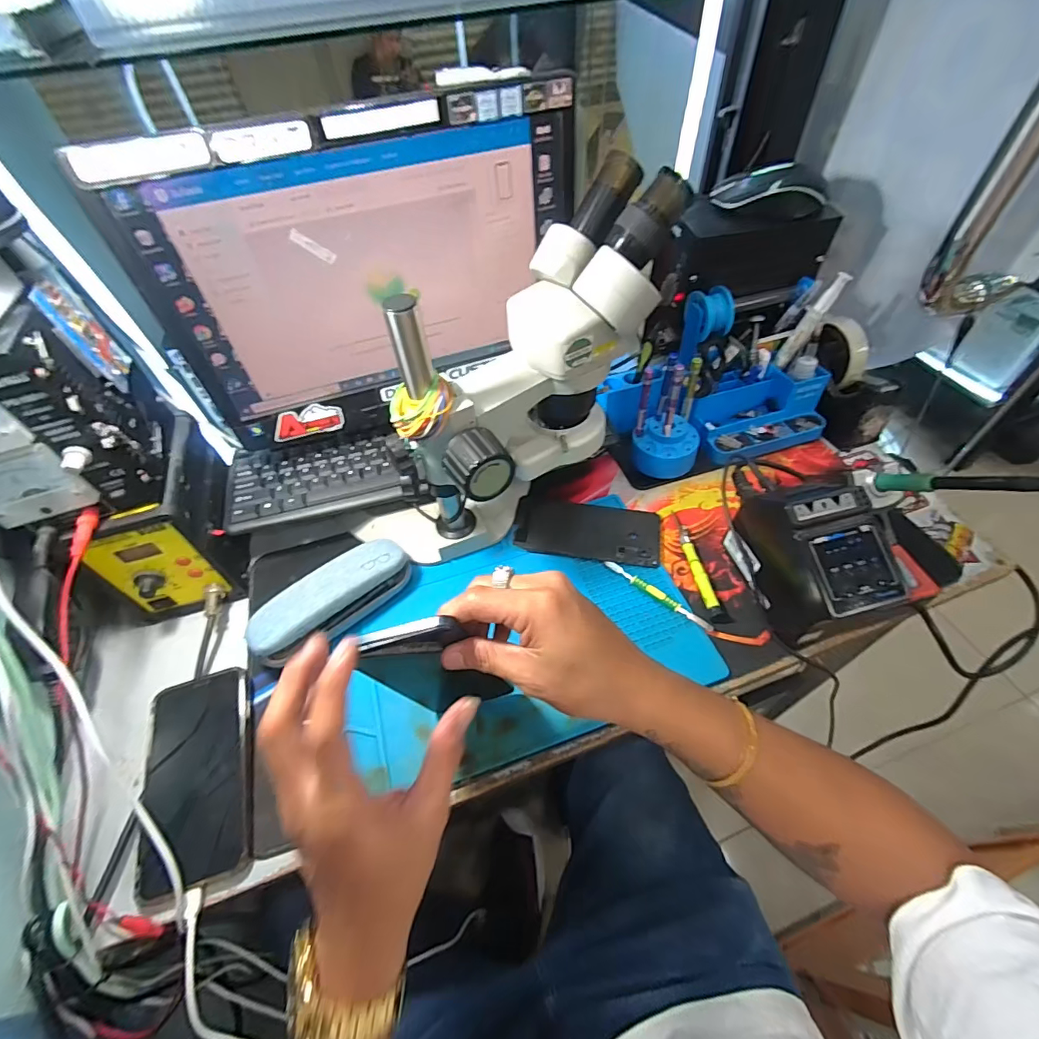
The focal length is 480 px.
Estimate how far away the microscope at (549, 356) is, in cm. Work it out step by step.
Edges: (614, 153), (454, 558)
Actual size parallel to the image plane ≈ 40.4 cm
Size in pixels = √((614 - 454)² + (558 - 153)²) = 435 px
Distance = focal length × actual size / size in pixels = 480 × 40.4 / 435 = 44.6 cm
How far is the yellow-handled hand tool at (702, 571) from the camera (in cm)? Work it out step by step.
Edges: (675, 514), (725, 623)
Actual size parallel to the image plane ≈ 12.4 cm
Size in pixels = √((725 - 675)² + (623 - 514)²) = 120 px
Distance = focal length × actual size / size in pixels = 480 × 12.4 / 120 = 49.6 cm
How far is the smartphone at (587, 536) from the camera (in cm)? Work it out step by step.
Edges: (517, 521), (660, 540)
Actual size parallel to the image plane ≈ 16.2 cm
Size in pixels = √((660 - 517)² + (540 - 521)²) = 144 px
Distance = focal length × actual size / size in pixels = 480 × 16.2 / 144 = 54.0 cm
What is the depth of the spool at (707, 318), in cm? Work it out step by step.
Edges: (710, 289), (710, 339)
Actual size parallel to the image plane ≈ 5.6 cm
Size in pixels = 339 - 289 = 50 px
Distance = focal length × actual size / size in pixels = 480 × 5.6 / 50 = 53.8 cm
